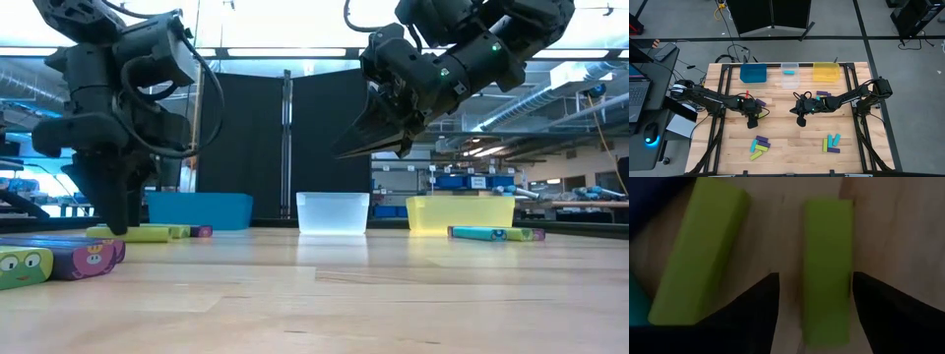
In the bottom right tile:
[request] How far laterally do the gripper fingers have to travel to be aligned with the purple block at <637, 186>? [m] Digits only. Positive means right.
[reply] -0.084
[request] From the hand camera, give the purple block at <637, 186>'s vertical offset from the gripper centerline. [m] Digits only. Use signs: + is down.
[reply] -0.049
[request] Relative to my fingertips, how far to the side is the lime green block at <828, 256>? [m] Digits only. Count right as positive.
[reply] +0.004
